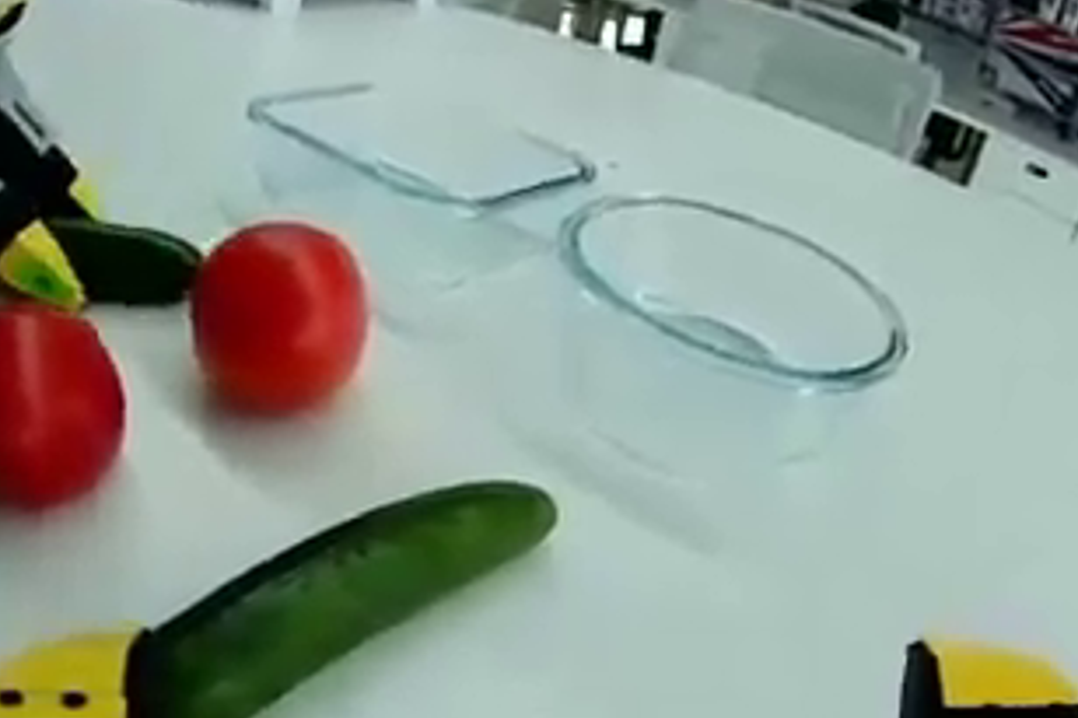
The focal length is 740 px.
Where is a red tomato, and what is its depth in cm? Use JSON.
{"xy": [274, 306], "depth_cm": 25.4}
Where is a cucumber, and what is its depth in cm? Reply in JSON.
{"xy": [344, 586], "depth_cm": 18.2}
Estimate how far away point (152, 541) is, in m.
0.210
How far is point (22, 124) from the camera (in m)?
0.300
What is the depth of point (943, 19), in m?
6.241
